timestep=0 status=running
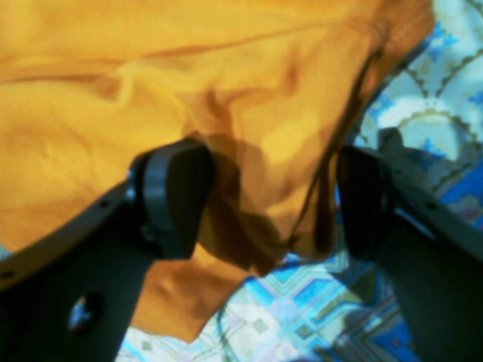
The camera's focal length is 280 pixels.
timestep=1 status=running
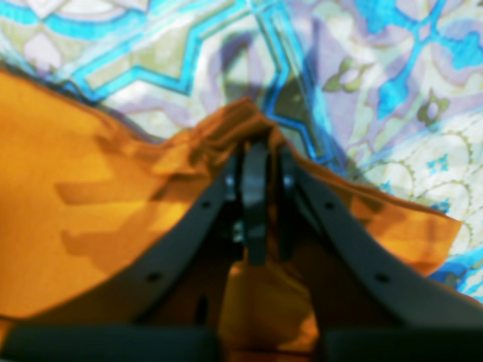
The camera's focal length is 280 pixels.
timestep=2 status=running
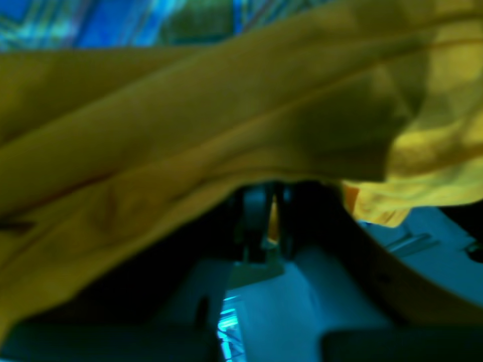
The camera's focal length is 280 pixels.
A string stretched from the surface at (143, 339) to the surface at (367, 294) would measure 4cm.
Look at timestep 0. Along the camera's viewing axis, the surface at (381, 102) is 10cm out.
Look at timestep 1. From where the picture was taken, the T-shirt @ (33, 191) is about 11cm away.
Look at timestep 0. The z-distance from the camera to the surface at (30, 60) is 13cm.
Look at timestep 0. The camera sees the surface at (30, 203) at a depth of 13cm.
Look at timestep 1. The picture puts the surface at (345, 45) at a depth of 9cm.
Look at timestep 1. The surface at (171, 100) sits 10cm from the camera.
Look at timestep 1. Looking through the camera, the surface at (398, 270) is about 6cm away.
